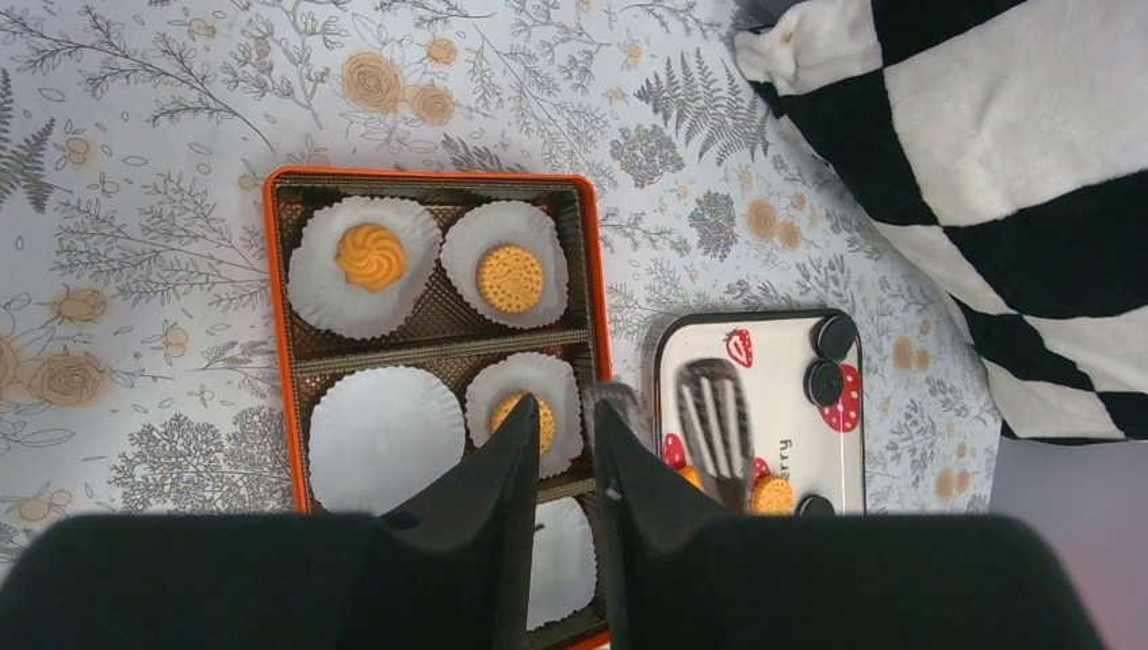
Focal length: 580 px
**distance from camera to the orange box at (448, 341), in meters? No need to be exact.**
approximately 0.38 meters

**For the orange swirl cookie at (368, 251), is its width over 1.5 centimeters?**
yes

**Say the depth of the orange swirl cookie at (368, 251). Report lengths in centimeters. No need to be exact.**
approximately 36 centimeters

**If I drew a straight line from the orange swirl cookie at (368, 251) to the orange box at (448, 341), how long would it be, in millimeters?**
approximately 76 millimeters

